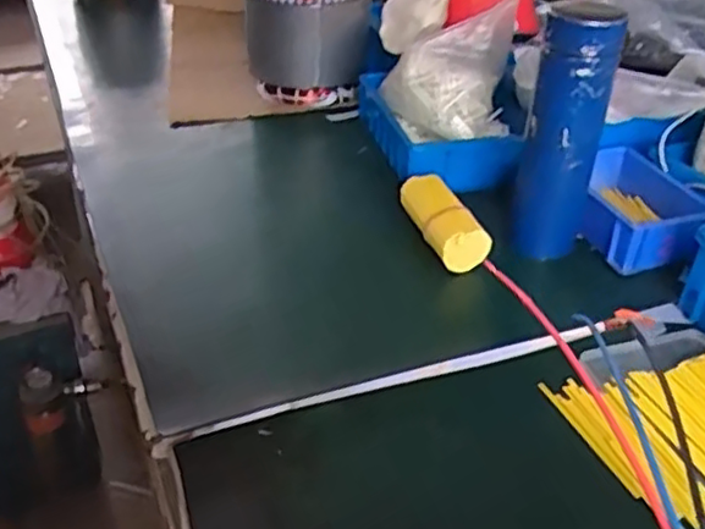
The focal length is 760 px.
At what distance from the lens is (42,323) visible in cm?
118.0

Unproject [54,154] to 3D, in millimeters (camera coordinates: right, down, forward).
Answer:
(-807, -298, 2031)

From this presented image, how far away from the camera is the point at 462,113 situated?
2.678 feet

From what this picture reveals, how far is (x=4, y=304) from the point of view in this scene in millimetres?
1182

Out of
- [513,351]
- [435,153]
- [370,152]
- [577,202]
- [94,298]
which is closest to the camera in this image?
[513,351]

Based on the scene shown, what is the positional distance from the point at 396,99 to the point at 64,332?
674 millimetres

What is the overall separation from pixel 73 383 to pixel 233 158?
53.0 centimetres

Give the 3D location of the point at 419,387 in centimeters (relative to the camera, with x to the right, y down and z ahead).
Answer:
(5.0, 9.2, 56.5)

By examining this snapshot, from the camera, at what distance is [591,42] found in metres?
0.602

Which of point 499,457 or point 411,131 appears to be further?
point 411,131

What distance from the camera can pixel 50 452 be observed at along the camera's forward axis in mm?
1307

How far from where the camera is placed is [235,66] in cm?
105.3

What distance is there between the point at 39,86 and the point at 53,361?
1.564 meters

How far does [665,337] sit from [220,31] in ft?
2.737

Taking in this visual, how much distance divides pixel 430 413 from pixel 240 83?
62.0cm

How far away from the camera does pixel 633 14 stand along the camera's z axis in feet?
2.731

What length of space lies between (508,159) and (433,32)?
19.0 cm

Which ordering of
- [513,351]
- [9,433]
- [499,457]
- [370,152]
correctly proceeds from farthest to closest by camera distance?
[9,433] → [370,152] → [513,351] → [499,457]

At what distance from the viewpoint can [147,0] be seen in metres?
1.365

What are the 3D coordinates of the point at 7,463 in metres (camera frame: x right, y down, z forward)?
(-0.586, 0.339, 1.280)

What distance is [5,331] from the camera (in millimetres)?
1158

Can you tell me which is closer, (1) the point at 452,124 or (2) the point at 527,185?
(2) the point at 527,185

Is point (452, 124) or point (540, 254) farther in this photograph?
point (452, 124)
